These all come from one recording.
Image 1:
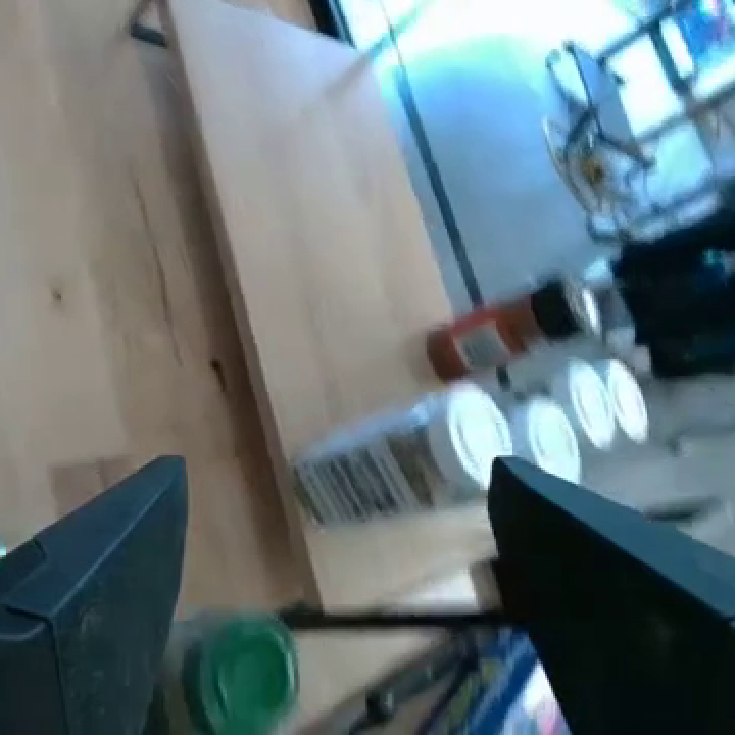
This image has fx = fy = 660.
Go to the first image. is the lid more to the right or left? Left.
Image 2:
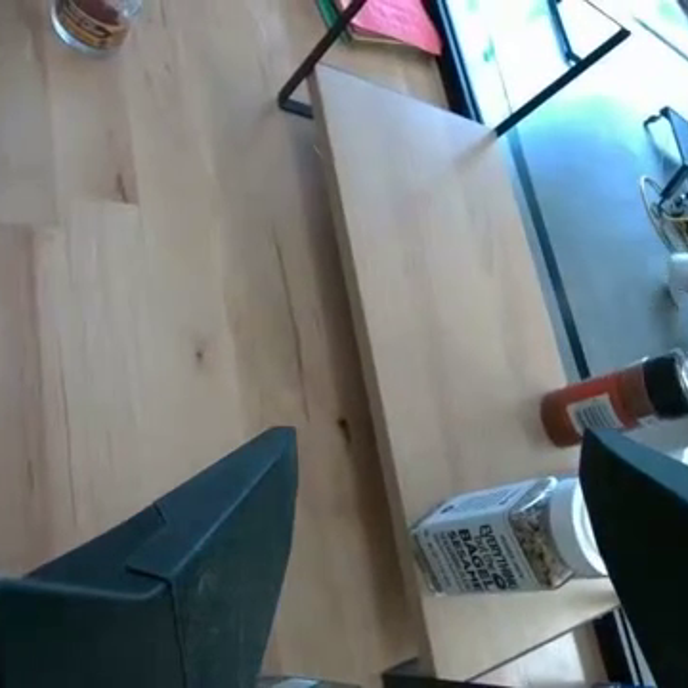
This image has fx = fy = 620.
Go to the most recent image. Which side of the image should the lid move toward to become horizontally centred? Left.
